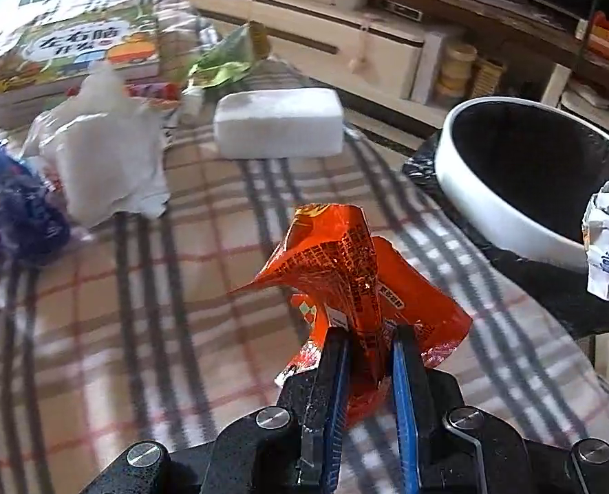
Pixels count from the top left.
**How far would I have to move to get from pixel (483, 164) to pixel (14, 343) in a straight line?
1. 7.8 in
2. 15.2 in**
2

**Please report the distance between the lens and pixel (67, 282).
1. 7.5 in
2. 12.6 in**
1

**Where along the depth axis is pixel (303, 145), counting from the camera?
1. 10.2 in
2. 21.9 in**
1

